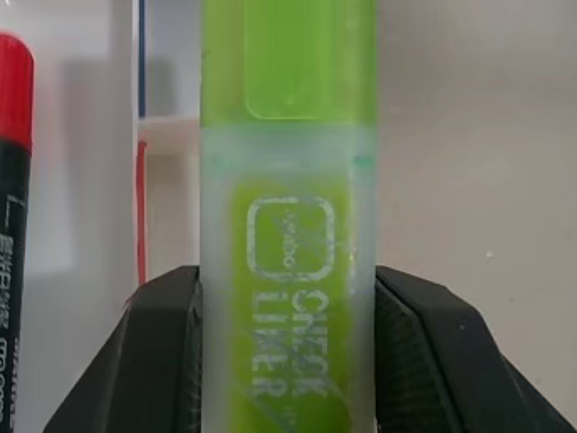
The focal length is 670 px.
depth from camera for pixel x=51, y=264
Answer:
The camera is 137 millimeters from pixel x=51, y=264.
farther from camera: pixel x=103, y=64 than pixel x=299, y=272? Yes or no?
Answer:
yes
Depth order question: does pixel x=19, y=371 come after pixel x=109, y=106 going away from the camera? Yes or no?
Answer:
no
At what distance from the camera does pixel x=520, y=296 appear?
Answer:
142 millimeters.
